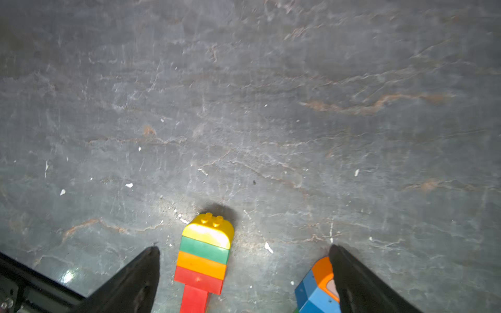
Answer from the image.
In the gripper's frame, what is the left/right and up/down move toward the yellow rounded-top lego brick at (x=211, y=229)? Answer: 4.4 cm to the left, then 8.7 cm down.
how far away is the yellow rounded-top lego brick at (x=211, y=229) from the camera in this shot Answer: Approx. 22.0 cm.
